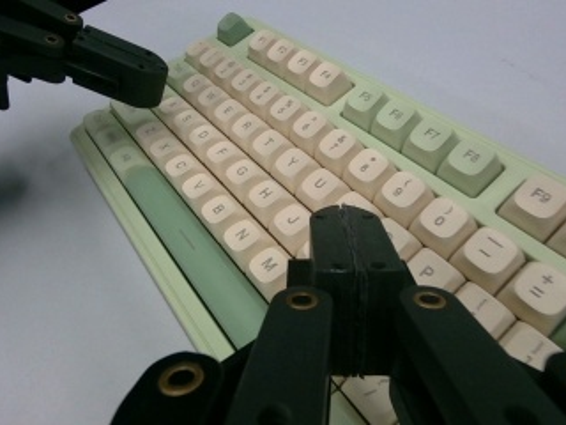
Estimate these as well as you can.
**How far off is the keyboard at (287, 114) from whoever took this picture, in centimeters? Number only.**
18.7

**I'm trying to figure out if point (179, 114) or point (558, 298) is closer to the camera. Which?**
point (558, 298)

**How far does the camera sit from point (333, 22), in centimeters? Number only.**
29.4

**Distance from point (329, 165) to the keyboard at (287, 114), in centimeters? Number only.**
3.8

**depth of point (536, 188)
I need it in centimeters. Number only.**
12.7

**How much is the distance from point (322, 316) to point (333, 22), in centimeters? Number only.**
28.4

